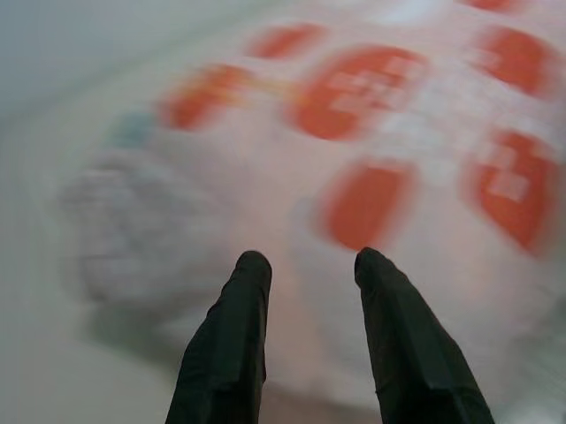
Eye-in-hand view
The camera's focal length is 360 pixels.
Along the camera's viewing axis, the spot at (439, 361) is 6 cm out.
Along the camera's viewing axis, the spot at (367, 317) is 9 cm out.
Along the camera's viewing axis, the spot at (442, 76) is 24 cm out.
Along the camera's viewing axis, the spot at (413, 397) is 6 cm out.
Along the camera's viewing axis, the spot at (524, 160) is 20 cm out.
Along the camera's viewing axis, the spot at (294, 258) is 19 cm out.
